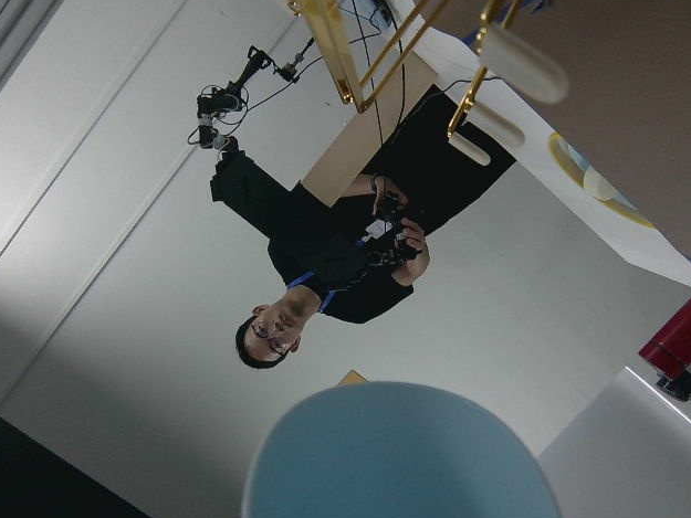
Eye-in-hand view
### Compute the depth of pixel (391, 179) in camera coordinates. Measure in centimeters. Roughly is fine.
about 163 cm

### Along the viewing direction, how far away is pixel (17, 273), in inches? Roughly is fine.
about 100 in

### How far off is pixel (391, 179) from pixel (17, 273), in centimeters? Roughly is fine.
about 201 cm

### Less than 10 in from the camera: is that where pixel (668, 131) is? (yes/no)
no

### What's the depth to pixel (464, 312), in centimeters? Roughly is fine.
about 265 cm

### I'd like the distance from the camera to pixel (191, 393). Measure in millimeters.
about 2687 mm

